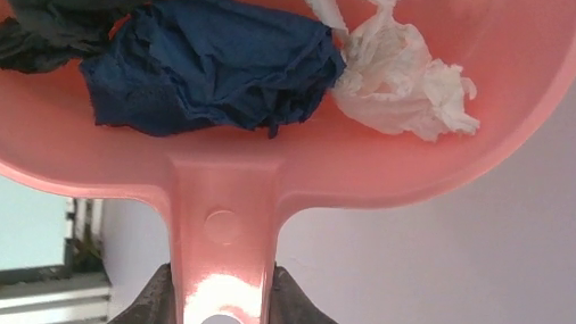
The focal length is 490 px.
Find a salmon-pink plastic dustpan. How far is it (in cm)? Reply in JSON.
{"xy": [504, 8], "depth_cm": 11.2}
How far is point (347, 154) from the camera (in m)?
0.123
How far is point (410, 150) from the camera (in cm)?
12.1
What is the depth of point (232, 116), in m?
0.117
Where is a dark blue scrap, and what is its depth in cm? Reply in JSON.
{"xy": [213, 59], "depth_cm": 11.0}
